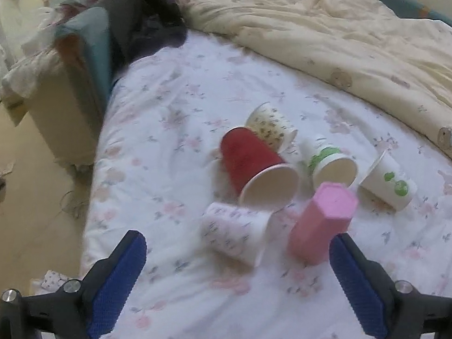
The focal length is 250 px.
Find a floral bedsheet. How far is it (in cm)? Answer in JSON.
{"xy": [195, 312], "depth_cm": 24.4}
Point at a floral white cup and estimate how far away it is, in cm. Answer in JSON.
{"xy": [236, 233], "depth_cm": 26.1}
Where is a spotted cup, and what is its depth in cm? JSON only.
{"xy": [272, 126], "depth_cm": 40.3}
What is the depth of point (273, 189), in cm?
32.3
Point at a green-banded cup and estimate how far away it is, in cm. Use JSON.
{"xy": [331, 164], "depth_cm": 32.8}
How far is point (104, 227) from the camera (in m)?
0.30
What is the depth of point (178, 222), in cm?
32.8
